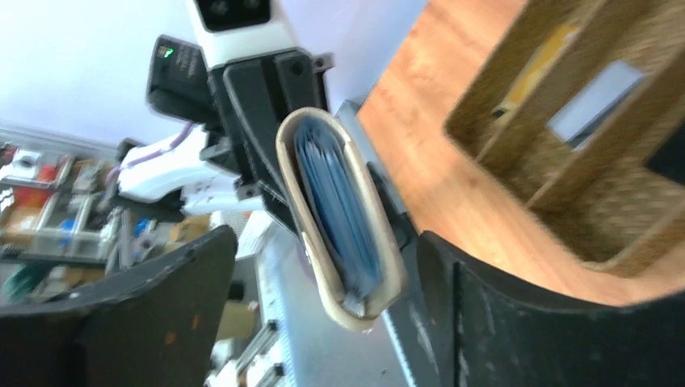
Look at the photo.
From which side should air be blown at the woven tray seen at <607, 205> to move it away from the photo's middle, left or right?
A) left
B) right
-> A)
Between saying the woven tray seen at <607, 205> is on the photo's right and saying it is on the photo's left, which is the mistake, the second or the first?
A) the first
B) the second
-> B)
